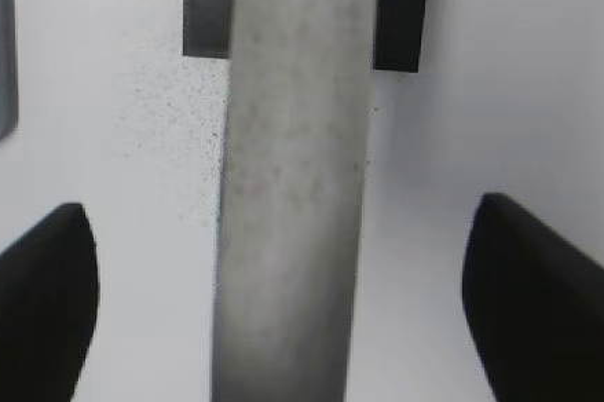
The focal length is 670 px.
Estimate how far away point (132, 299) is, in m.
0.25
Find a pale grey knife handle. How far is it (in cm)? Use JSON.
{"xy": [288, 223], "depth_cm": 9.1}
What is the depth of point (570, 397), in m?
0.09
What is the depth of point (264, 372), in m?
0.09
